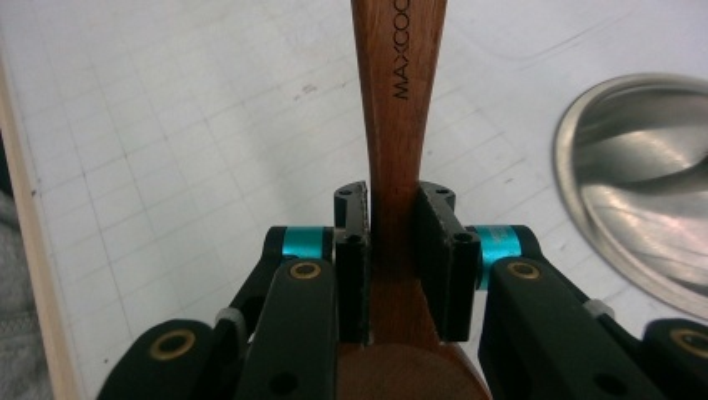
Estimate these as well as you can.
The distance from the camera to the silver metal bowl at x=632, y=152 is 0.194 meters.
